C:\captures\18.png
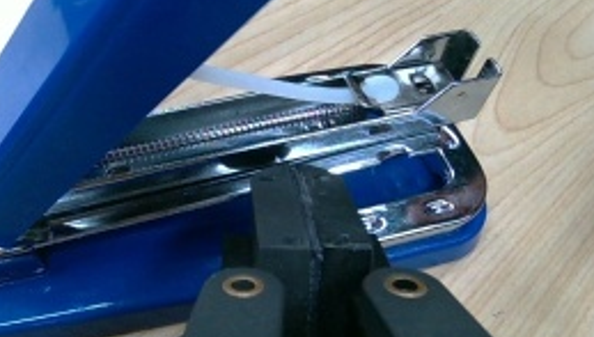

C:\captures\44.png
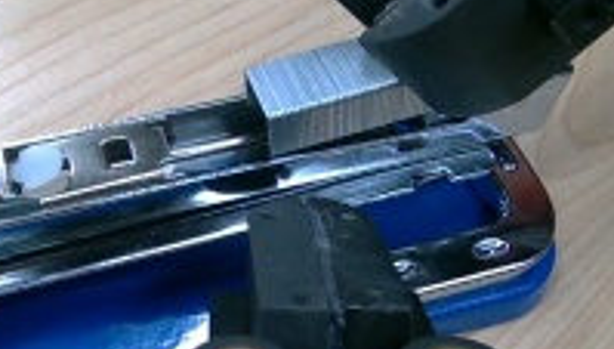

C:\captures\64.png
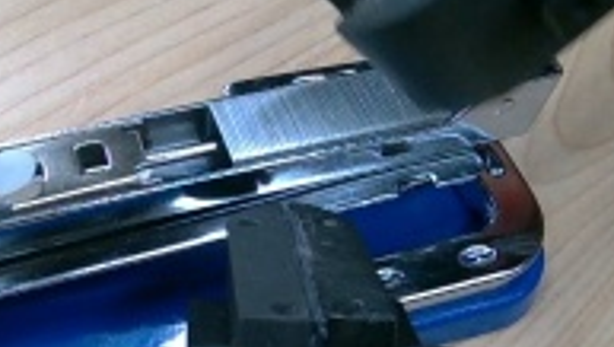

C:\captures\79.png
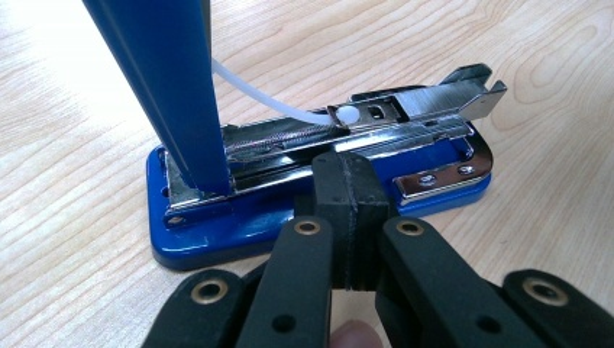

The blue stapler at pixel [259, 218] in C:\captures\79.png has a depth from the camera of 98 mm.
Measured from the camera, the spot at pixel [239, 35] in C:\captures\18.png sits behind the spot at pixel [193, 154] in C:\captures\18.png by 67 mm.
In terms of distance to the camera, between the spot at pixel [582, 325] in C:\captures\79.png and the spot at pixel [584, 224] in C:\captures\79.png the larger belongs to the spot at pixel [584, 224] in C:\captures\79.png.
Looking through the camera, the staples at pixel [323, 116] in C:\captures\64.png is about 105 mm away.
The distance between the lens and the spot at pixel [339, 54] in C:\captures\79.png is 180 mm.
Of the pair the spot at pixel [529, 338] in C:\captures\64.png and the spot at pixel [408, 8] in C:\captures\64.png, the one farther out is the spot at pixel [529, 338] in C:\captures\64.png.
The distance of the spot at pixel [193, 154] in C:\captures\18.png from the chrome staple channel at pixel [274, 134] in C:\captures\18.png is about 17 mm.
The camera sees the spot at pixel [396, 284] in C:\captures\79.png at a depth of 64 mm.
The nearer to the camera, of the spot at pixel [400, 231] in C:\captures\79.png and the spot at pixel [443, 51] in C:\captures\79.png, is the spot at pixel [400, 231] in C:\captures\79.png.
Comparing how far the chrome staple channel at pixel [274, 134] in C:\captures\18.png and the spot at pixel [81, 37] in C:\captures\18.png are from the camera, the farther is the chrome staple channel at pixel [274, 134] in C:\captures\18.png.
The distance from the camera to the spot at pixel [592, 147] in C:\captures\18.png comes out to 162 mm.
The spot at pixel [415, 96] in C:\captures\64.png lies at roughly 94 mm from the camera.
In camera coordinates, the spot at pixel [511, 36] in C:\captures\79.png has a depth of 206 mm.
